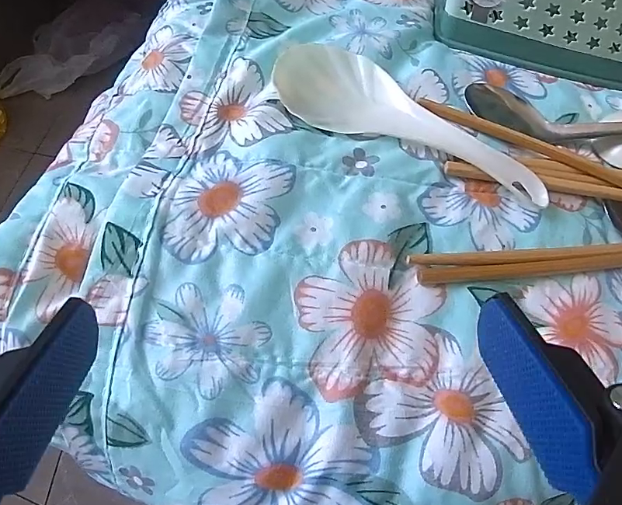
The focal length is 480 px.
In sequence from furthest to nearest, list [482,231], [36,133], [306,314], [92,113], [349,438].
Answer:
[36,133]
[92,113]
[482,231]
[306,314]
[349,438]

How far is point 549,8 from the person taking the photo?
0.25m

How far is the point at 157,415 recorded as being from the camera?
6.85 inches

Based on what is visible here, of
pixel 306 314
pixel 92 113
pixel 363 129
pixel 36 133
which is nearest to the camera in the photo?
pixel 306 314

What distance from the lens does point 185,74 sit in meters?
0.26

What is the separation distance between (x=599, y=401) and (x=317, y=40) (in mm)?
269

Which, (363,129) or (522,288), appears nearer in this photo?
(522,288)

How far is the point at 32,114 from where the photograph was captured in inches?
33.96

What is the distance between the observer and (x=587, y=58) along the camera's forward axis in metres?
0.27

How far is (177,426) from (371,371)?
3.11 inches

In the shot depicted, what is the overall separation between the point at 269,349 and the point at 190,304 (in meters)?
0.04

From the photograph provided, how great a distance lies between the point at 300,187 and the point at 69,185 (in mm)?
117

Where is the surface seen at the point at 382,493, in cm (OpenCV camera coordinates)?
(2.7, 9.3, 16.4)

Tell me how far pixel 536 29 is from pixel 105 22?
911mm

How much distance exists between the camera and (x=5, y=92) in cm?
87.1

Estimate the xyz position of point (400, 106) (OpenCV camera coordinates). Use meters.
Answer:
(0.050, -0.079, 0.252)

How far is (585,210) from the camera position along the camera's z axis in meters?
0.23

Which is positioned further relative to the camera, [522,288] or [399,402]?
[522,288]

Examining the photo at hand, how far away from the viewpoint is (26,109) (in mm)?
868

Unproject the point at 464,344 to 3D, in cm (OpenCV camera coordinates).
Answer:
(6.4, 4.0, 19.2)

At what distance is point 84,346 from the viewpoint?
102mm

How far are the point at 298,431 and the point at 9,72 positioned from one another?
109.0cm

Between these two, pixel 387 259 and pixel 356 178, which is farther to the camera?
pixel 356 178
